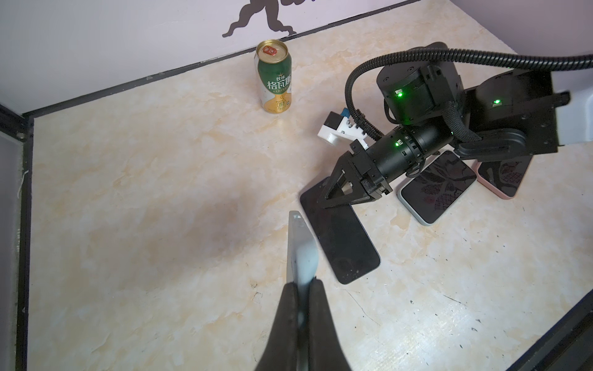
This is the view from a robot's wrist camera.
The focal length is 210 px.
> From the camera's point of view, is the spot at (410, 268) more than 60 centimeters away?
no
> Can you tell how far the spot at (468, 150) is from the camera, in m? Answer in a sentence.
The range from the camera to the spot at (468, 150) is 0.224 meters.
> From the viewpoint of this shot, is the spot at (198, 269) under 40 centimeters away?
yes
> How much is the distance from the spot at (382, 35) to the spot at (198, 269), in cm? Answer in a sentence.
The spot at (382, 35) and the spot at (198, 269) sit about 66.5 centimeters from each other.
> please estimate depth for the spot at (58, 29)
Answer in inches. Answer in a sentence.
The camera is separated from the spot at (58, 29) by 14.4 inches.
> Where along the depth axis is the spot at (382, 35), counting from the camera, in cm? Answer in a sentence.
The spot at (382, 35) is at a depth of 56.1 centimeters.
